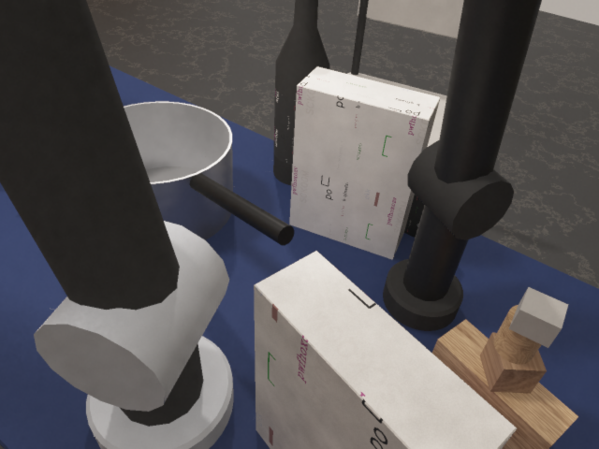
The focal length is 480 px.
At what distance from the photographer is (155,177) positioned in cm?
75.6

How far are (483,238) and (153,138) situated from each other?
1.699 feet

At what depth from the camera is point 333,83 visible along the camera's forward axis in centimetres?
56.0

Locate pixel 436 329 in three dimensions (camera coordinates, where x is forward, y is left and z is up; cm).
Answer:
(56.3, -16.3, -12.5)

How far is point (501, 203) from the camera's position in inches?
18.03

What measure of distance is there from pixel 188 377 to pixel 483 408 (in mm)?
252

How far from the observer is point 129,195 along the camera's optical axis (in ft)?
0.965

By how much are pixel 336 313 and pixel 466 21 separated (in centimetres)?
23.7

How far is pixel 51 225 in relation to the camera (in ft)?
0.924

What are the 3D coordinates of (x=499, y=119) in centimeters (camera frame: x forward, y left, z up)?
(39.5, -16.7, 8.8)

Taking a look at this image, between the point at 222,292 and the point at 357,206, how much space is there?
0.269m

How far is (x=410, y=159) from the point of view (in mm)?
547

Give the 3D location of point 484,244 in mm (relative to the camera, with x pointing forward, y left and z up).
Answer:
(686, -268, -29)

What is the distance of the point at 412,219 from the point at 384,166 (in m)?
0.135

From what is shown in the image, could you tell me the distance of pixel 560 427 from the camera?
0.422 meters

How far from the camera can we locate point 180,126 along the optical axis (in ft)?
2.406

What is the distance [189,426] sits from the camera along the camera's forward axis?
1.427ft
